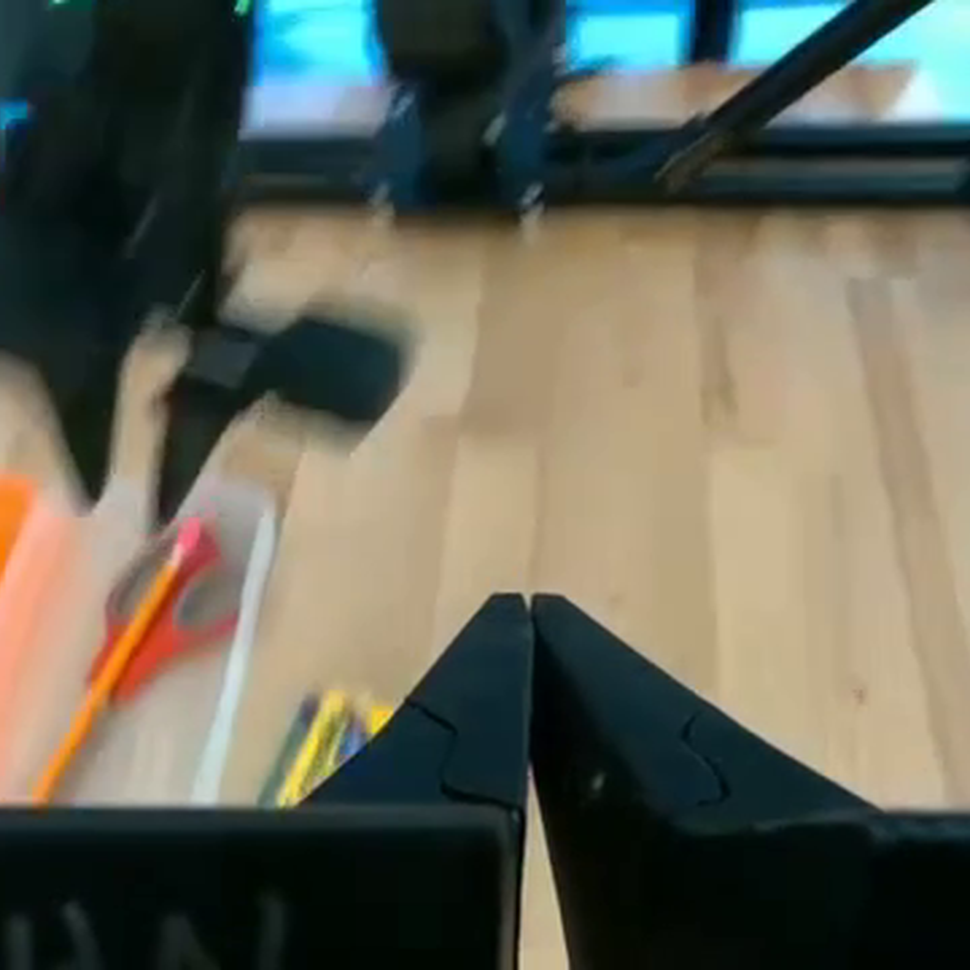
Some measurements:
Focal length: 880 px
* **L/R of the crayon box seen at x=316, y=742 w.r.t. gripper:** left
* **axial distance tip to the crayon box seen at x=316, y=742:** 23.3 cm
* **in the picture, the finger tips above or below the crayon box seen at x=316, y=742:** above
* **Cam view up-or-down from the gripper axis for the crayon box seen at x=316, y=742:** down
